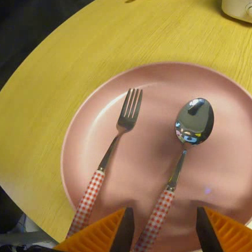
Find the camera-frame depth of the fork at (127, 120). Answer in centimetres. 20.6 centimetres.
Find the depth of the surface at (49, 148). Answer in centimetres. 24.6 centimetres.
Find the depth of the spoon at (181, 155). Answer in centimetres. 17.2 centimetres.
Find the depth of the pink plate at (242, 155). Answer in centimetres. 15.0 centimetres.
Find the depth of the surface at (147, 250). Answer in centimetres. 11.5 centimetres.
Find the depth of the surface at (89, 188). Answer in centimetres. 16.8 centimetres.
